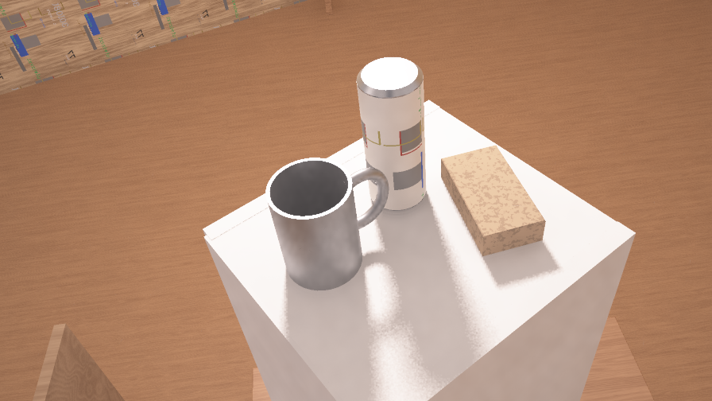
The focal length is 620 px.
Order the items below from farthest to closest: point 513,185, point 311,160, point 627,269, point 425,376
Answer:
point 627,269 → point 513,185 → point 311,160 → point 425,376

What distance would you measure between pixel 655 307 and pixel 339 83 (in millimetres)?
1635

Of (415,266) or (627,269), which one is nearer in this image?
(415,266)

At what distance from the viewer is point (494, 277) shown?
50.9 cm

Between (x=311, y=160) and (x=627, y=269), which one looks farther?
(x=627, y=269)

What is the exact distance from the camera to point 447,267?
52.1cm

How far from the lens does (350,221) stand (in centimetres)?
48.4

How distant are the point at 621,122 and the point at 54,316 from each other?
7.290 feet

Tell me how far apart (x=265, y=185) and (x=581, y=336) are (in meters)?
1.941

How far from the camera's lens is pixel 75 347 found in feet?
3.554

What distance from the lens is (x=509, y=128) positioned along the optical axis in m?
2.537

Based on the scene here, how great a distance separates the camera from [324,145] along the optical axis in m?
2.574

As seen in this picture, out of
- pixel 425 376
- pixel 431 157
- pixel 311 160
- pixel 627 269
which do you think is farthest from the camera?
pixel 627 269

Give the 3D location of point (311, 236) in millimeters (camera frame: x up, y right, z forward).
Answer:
(-27, -33, 469)

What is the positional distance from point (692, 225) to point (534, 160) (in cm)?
58.6

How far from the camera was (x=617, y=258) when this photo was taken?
0.533 m

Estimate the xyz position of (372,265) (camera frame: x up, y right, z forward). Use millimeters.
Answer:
(-55, 14, 530)

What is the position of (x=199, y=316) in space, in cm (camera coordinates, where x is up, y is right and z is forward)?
(-37.7, -50.9, 203.6)

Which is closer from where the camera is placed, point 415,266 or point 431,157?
point 415,266

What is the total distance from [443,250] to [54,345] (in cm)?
78.5

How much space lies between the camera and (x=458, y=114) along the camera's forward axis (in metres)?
2.633

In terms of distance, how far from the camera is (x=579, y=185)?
7.470 feet

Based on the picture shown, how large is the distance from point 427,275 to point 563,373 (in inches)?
8.55
